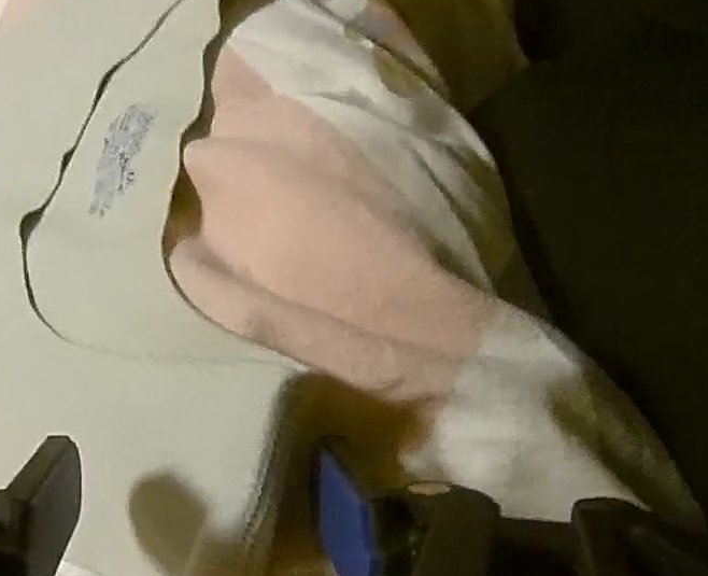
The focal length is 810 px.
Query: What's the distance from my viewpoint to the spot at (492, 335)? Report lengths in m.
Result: 0.172
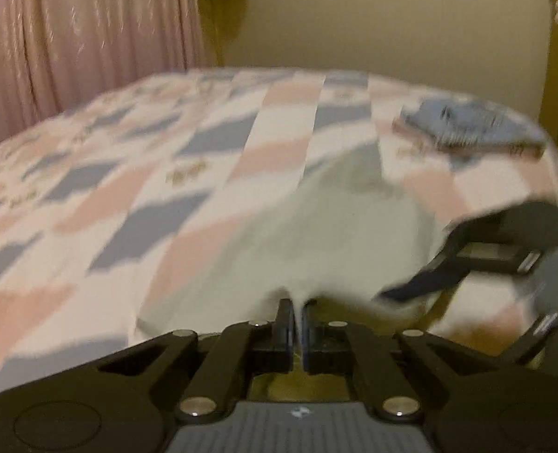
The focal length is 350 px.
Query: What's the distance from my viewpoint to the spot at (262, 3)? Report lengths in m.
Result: 1.928
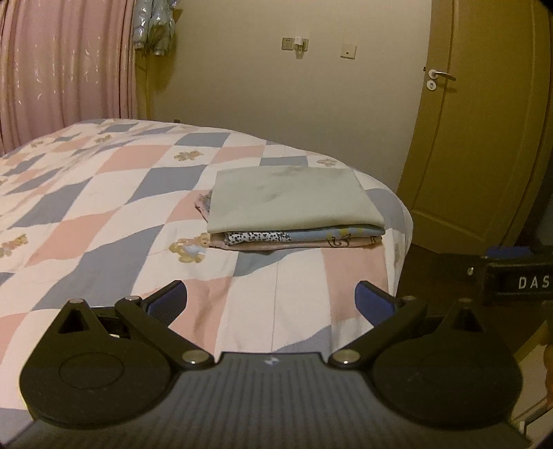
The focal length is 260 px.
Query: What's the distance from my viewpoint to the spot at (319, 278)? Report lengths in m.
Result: 0.302
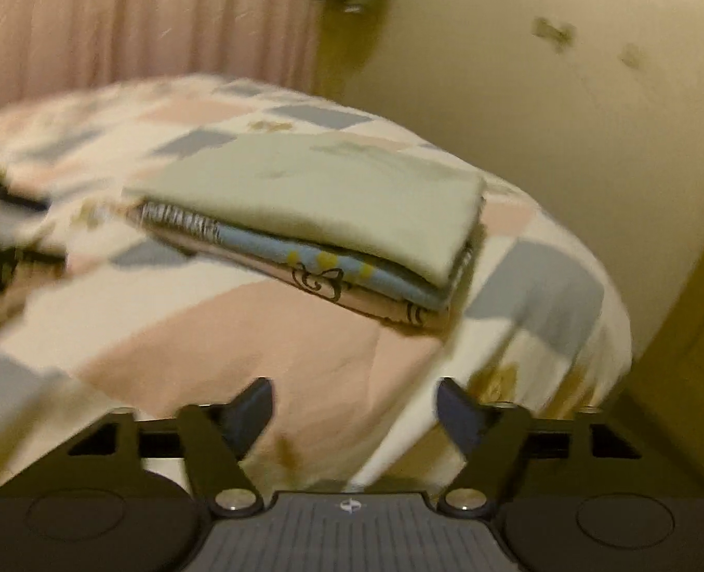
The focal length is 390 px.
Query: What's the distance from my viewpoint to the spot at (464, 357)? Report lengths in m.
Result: 0.221
